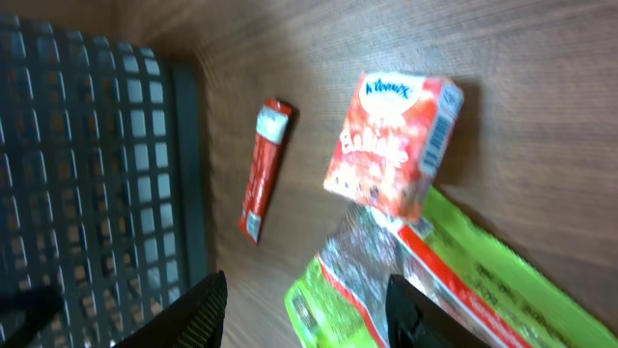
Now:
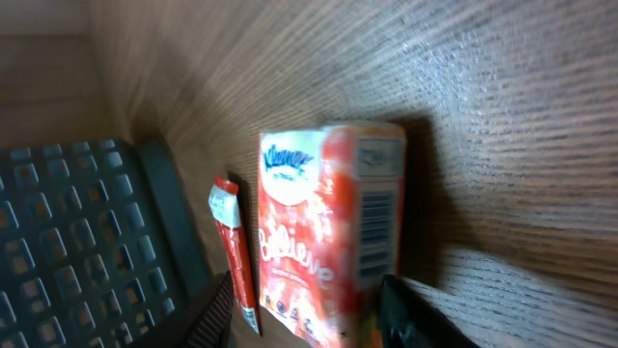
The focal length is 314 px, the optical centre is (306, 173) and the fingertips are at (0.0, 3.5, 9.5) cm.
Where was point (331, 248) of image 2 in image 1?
[412, 142]
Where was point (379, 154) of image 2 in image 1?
[452, 98]
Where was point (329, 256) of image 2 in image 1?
[409, 147]
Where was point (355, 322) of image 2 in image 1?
[414, 190]
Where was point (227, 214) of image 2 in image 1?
[273, 130]
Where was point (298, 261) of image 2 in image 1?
[376, 153]
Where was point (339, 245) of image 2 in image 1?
[419, 141]
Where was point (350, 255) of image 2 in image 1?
[422, 149]
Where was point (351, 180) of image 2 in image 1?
[436, 106]
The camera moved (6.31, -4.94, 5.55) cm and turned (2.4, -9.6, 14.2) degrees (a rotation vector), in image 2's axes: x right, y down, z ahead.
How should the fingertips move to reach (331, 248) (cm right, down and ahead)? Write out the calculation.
Same point in image 1: (412, 142)
Lens distortion: small
With the camera's turn undone = (412, 142) rotated by (-2.4, 9.6, -14.2) degrees = (463, 120)
Shift in x = 463 - 331 = 132 px
Pixels from centre = 463 - 306 = 157 px
Depth = (focal length · move right - pixels from centre · move ahead) / shift = (314 · 6.31 - 157 · 5.55) / 132 = (1981.34 - 871.35) / 132 = 1109.99 / 132 = 8.4 cm
Right of the camera = (x - centre x) · depth / focal length = (331 - 306) · 8.4 / 314 = 0.7 cm
Down from the camera = (y - centre y) · depth / focal length = (248 - 173) · 8.4 / 314 = 2.0 cm
From the fingertips = (right, down, depth) - fingertips = (0.7, 2.0, 8.4) - (0.0, 3.5, 9.5) = (0.7, -1.5, -1.1) cm
If I closed now, would that point be between the fingertips? maybe
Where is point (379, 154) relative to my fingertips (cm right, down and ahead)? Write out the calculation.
Same point in image 1: (452, 98)
Lens distortion: small
With the camera's turn undone = (452, 98) rotated by (-2.4, 9.6, -14.2) degrees = (495, 62)
Shift in x = 495 - 379 = 116 px
Pixels from centre = 495 - 306 = 189 px
Depth = (focal length · move right - pixels from centre · move ahead) / shift = (314 · 6.31 - 189 · 5.55) / 116 = (1981.34 - 1048.95) / 116 = 932.39 / 116 = 8.0 cm
Right of the camera = (x - centre x) · depth / focal length = (379 - 306) · 8.0 / 314 = 1.9 cm
Down from the camera = (y - centre y) · depth / focal length = (154 - 173) · 8.0 / 314 = -0.5 cm
From the fingertips = (right, down, depth) - fingertips = (1.9, -0.5, 8.0) - (0.0, 3.5, 9.5) = (1.9, -4.0, -1.5) cm
If I closed now, would that point be between the fingertips? no
